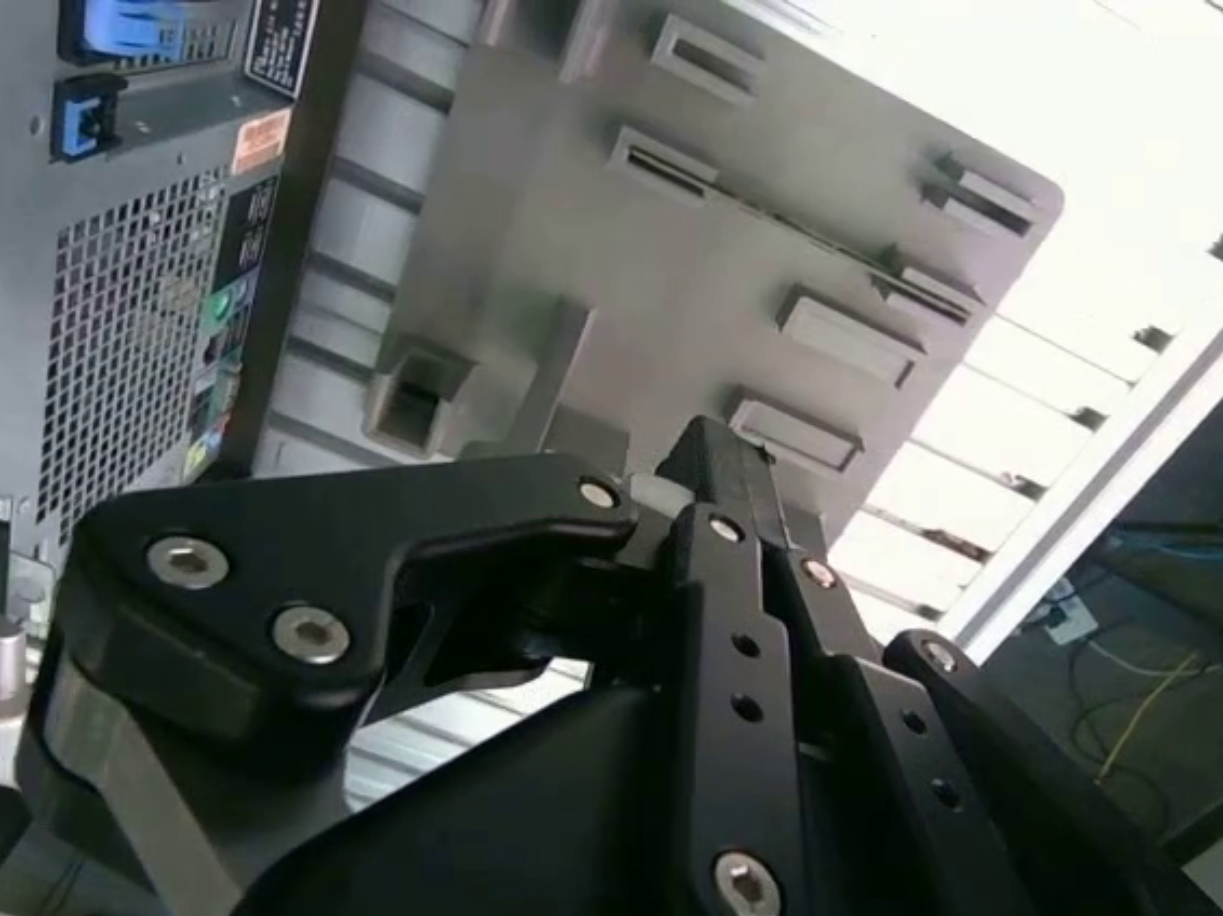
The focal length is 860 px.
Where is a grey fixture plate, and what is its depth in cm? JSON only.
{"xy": [534, 225], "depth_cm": 32.5}
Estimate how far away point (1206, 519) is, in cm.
124.9
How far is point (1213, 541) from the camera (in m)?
1.24
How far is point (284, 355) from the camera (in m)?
0.36
